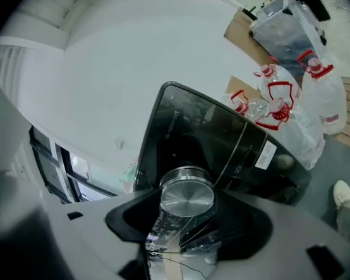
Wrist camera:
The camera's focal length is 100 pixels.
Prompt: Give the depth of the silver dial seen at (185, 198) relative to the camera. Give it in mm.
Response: It's roughly 87 mm from the lens.

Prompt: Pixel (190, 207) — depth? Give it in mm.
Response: Its depth is about 90 mm.

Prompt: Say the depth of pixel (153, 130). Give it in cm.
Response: Somewhere near 8.9 cm.

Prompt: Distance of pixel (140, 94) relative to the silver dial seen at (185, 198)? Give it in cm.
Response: Roughly 85.5 cm.

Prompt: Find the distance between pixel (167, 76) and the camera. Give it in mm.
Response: The camera is 706 mm from pixel (167, 76).

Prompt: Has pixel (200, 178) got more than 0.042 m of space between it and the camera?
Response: yes

